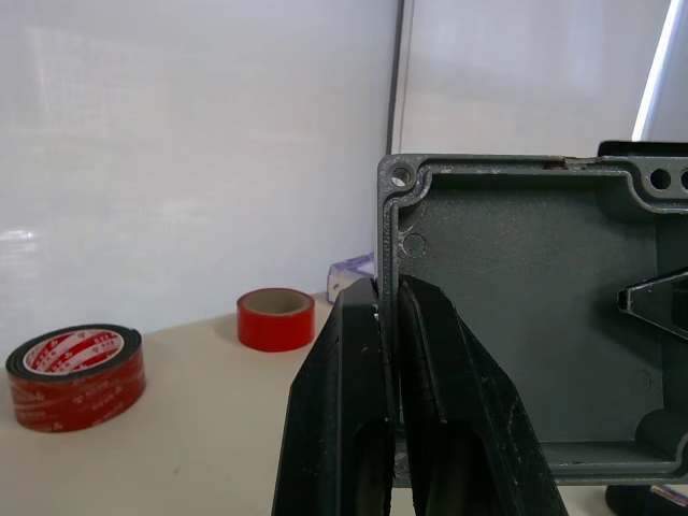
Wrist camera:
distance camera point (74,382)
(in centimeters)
It's 34.8cm away.
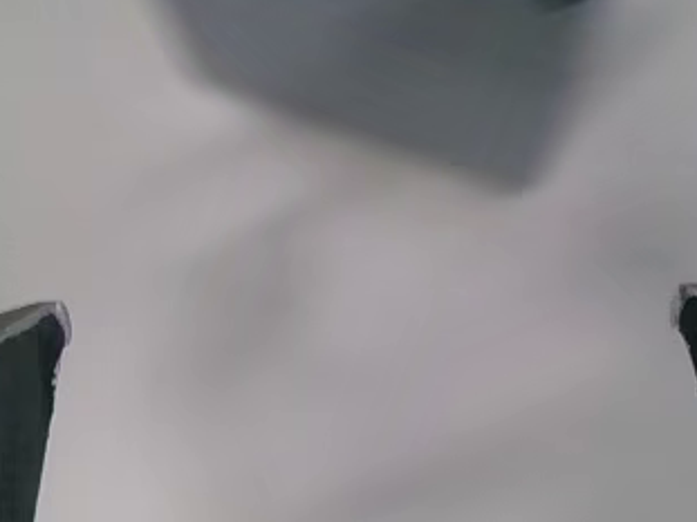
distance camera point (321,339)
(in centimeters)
It's 14.8cm away.
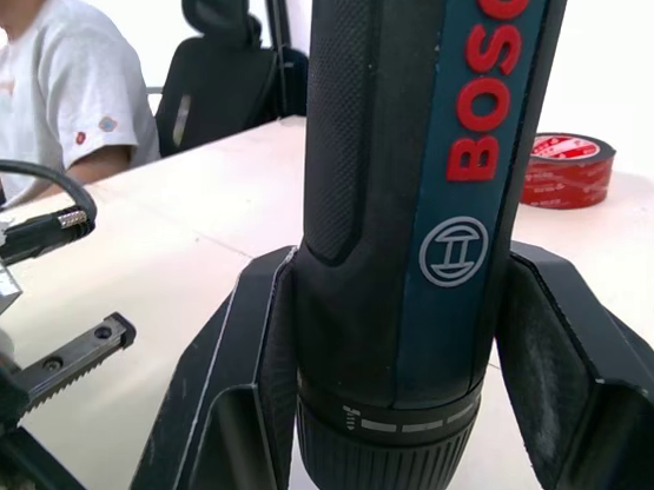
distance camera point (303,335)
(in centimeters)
It's 8.2cm away.
